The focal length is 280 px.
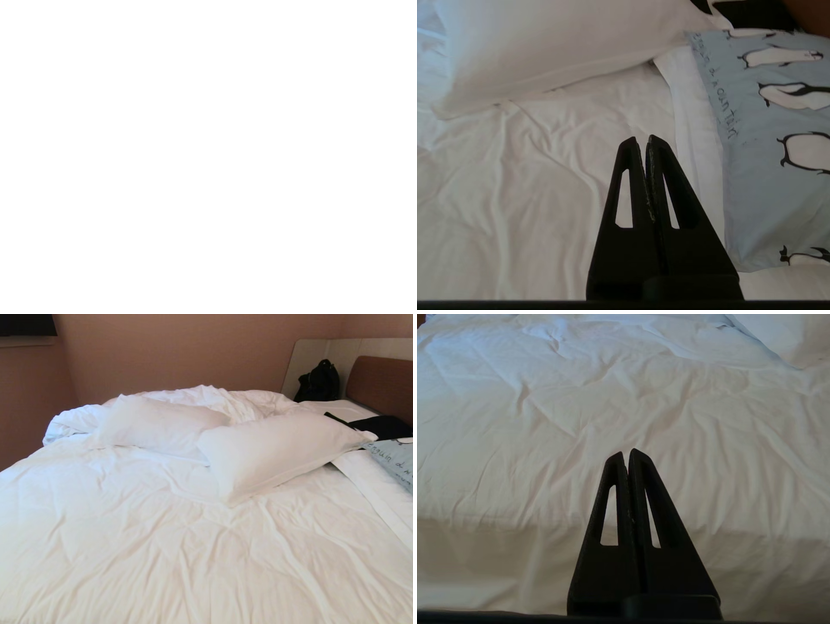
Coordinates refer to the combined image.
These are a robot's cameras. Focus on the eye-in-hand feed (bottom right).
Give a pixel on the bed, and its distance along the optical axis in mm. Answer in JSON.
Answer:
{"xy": [498, 444], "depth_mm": 422}

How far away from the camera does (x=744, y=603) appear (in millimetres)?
421

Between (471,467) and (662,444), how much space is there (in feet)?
0.934

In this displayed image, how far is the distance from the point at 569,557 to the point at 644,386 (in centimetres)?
35.5

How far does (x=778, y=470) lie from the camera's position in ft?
1.295

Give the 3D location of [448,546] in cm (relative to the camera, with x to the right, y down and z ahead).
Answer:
(-26.9, 12.0, 40.6)

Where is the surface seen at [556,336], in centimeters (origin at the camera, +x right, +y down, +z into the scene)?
(-18.9, -37.1, 77.3)

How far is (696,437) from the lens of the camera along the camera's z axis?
436 millimetres

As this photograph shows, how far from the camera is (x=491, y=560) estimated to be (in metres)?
0.419

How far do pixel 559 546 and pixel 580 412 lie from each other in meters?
0.230

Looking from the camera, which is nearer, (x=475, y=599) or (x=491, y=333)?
(x=475, y=599)

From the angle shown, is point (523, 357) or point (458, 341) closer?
point (523, 357)

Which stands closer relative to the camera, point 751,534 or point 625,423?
point 751,534

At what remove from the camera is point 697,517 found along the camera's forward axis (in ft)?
1.171

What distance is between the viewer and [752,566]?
14.70 inches

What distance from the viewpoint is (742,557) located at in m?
0.369

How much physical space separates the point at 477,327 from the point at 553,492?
0.738m

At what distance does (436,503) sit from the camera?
367 mm
